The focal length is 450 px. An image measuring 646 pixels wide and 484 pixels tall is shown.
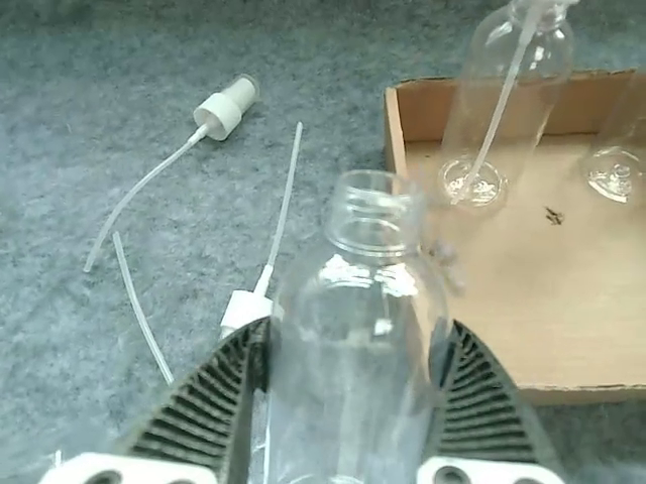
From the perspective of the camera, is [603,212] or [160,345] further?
[603,212]

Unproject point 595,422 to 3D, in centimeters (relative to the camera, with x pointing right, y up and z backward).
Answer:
(10.6, -7.4, -18.6)

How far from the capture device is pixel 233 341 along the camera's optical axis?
0.356 feet

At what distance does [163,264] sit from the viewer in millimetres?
232

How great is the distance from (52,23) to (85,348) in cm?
27.3

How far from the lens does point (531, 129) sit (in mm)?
202

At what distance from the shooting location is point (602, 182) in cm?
24.5

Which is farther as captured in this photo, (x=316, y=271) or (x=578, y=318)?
(x=578, y=318)

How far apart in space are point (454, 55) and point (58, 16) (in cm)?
30.1

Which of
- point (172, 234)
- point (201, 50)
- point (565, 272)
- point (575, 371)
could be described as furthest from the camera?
point (201, 50)

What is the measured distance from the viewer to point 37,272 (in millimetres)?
233

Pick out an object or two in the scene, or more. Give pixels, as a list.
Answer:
- uncapped clear bottle [363, 304]

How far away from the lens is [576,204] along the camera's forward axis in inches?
9.44

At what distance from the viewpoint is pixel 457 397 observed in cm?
9.5

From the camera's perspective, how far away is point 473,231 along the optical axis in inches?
9.15

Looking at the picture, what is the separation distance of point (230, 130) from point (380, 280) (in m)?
0.195

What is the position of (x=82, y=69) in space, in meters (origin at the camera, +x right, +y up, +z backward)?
(-0.174, 0.120, -0.316)

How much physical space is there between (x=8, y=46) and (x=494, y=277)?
0.374 metres
